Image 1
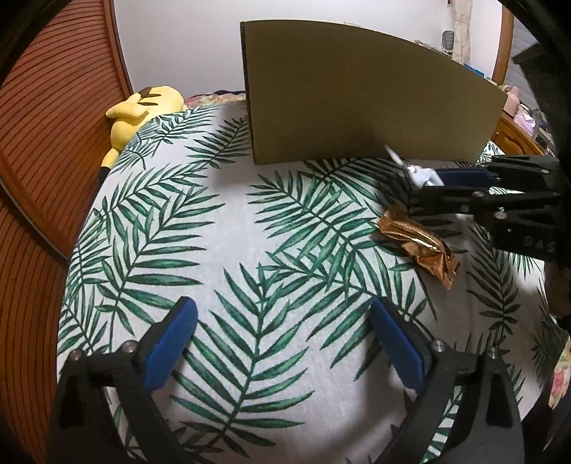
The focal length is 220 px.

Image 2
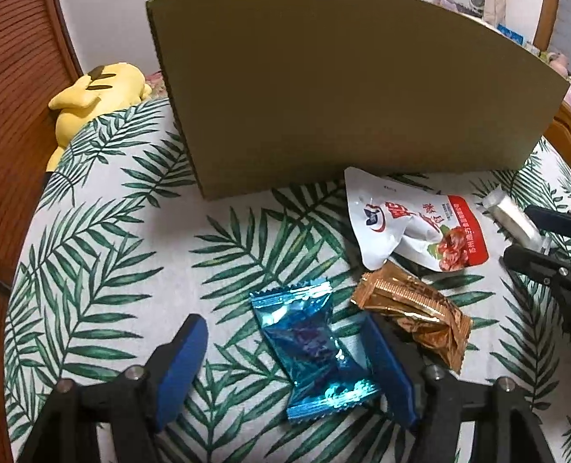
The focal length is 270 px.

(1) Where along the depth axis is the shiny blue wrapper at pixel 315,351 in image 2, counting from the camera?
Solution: 10.3 centimeters
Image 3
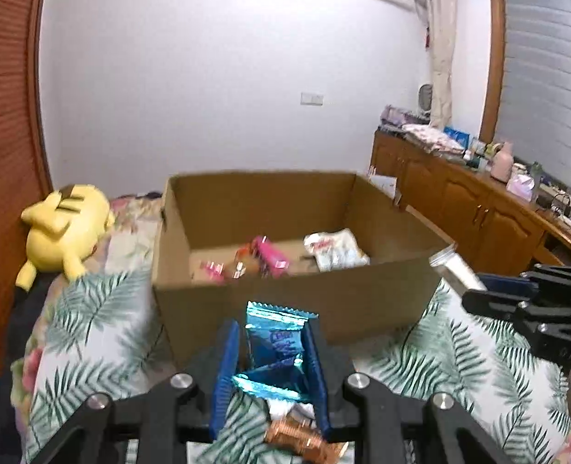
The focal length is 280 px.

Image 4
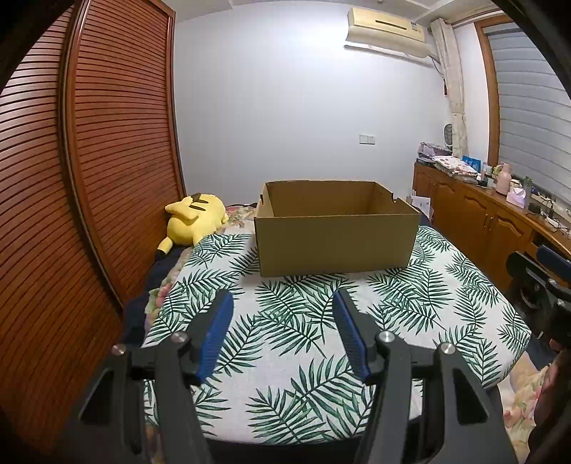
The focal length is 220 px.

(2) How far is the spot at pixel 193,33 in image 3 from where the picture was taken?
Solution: 145.2 centimeters
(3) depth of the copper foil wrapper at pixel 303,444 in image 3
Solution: 18.7 centimeters
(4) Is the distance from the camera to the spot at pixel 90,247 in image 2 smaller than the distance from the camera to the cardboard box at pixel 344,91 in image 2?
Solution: no
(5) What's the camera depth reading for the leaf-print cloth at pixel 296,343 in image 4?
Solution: 28.0 centimeters
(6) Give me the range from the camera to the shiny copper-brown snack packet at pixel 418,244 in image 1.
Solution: 12.8 centimeters
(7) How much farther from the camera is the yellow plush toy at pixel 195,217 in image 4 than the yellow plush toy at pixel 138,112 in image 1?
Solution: 42.6 centimeters
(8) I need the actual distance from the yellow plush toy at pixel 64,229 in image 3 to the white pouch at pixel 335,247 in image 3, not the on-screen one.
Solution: 76.5 centimeters
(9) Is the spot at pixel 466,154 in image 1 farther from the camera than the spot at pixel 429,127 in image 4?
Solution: no
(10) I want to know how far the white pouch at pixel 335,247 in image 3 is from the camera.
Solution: 42.7 centimeters
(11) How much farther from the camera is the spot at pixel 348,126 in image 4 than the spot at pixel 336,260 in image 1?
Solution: 176.0 centimeters
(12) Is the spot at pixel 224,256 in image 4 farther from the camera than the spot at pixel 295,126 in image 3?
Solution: no
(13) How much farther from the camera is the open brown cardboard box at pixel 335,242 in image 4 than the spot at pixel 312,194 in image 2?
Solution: 21.1 centimeters
